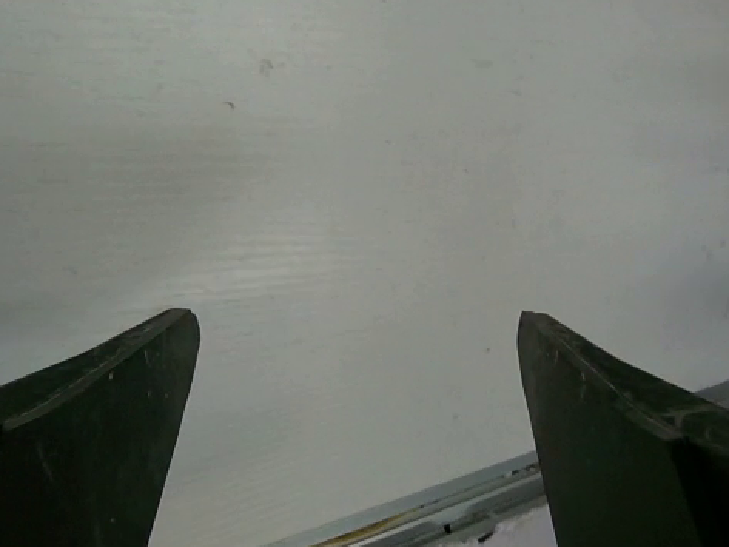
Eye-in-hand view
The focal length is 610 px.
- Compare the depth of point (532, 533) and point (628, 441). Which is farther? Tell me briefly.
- Point (532, 533) sits farther back.
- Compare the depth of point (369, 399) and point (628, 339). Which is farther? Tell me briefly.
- Point (628, 339) sits farther back.
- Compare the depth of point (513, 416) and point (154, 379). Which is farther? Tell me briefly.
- Point (513, 416) sits farther back.
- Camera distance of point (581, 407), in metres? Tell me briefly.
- About 0.103 m from the camera.
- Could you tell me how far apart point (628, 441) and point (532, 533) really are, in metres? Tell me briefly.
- Around 0.309 m, point to point.
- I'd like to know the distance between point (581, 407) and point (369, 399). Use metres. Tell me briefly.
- It's about 0.183 m.
